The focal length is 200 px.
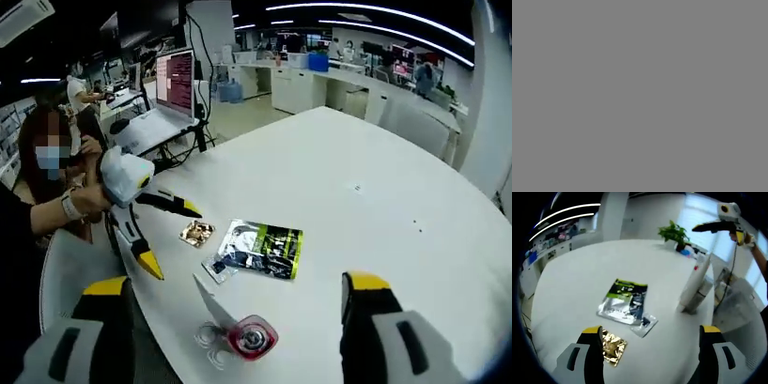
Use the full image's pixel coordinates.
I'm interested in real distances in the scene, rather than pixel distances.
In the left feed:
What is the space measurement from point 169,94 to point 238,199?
18.58 inches

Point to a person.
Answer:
[55,167]

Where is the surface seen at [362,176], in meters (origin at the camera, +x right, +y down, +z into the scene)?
(0.328, -0.045, 0.546)

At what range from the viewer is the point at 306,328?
263 millimetres

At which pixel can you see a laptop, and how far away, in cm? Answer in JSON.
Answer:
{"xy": [172, 87], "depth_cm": 57.4}

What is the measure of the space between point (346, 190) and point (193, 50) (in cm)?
57.4

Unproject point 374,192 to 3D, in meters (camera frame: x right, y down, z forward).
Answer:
(0.341, 0.001, 0.495)

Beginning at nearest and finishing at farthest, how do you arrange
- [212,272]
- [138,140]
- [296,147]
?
[212,272], [138,140], [296,147]

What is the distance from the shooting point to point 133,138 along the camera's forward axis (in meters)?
0.542

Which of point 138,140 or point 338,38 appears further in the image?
point 338,38

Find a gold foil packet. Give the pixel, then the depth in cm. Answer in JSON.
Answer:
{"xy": [195, 234], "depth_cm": 41.7}

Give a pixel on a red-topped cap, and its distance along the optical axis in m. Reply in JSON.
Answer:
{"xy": [253, 338], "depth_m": 0.136}

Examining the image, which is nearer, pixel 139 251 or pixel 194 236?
pixel 139 251

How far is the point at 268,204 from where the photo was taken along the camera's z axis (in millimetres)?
478

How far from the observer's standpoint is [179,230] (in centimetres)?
42.5

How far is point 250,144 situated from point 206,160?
6.85 inches

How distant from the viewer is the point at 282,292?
316 mm

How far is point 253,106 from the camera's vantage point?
315.6 cm

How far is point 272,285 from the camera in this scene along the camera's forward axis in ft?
1.076

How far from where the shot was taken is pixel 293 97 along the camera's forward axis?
8.607 feet

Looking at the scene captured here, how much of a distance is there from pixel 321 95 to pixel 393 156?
89.52 inches
